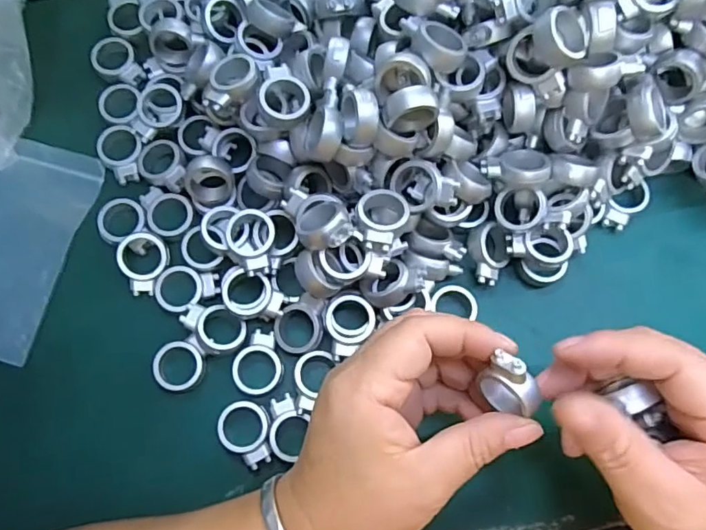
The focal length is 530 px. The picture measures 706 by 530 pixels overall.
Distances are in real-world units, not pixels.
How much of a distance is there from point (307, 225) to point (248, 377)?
0.292 ft

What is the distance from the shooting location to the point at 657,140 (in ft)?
0.903

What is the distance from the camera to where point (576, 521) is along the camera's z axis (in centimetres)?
26.8

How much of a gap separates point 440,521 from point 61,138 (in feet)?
0.991

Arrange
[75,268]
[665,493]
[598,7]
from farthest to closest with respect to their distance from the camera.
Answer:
[75,268], [598,7], [665,493]

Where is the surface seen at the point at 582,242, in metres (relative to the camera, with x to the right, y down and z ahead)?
(0.127, -0.012, 0.299)

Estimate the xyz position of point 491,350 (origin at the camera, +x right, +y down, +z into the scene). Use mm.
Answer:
(55, 34, 214)

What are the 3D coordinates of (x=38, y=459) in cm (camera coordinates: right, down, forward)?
(-16.5, 10.2, 26.9)

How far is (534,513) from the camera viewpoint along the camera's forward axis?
0.270 m

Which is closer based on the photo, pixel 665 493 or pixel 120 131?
pixel 665 493

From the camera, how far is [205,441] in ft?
0.891

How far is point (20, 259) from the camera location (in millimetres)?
288

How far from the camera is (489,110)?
277 millimetres

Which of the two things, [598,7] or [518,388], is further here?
[598,7]

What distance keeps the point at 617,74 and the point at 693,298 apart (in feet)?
0.447

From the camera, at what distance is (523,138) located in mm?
301

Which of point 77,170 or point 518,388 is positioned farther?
point 77,170

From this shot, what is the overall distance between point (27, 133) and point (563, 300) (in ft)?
1.057

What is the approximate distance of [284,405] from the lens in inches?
10.74

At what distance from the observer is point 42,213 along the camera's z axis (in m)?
0.295

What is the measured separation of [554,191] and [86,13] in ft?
0.986

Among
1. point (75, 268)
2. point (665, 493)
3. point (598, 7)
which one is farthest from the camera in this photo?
point (75, 268)

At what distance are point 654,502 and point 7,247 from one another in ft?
1.090
